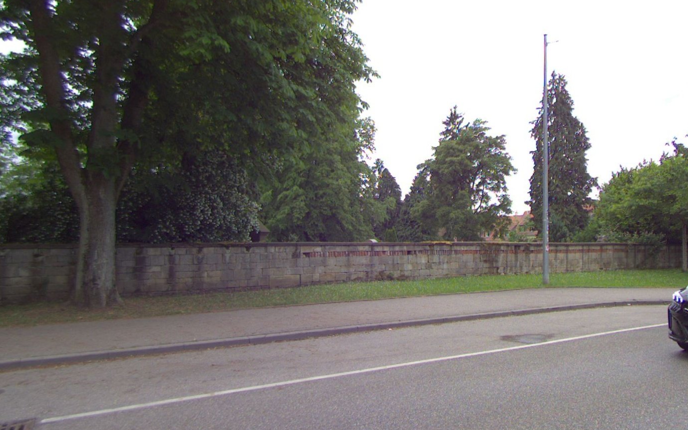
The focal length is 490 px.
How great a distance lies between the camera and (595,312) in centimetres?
1031

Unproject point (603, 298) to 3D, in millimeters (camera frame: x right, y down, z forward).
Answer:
(6834, 2111, 12359)

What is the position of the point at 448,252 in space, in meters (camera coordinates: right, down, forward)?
(3.93, 1.37, 18.16)

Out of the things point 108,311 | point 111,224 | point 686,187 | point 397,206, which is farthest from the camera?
point 397,206

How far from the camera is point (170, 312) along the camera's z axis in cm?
1015

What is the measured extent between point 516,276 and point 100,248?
12.9 metres

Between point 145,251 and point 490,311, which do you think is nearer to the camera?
point 490,311

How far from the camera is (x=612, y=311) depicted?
34.7 feet

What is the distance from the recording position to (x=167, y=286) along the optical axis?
1346 cm

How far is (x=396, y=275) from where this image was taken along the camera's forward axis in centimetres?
1692

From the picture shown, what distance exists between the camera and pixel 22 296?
39.7 feet

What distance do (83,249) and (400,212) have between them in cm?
5947

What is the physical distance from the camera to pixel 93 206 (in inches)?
438

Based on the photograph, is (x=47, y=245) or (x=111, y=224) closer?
(x=47, y=245)

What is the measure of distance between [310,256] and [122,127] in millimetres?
6122

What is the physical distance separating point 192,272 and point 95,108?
4629 mm

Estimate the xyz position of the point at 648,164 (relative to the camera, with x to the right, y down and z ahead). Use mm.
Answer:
(18246, -2912, 28000)

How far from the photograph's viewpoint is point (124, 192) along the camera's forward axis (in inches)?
510

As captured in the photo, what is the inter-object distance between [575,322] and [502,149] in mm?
47493

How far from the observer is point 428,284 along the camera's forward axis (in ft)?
47.3

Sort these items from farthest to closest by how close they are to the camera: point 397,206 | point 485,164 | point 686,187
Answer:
point 397,206
point 485,164
point 686,187

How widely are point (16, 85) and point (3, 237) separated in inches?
170

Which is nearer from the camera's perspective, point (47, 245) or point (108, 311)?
point (108, 311)
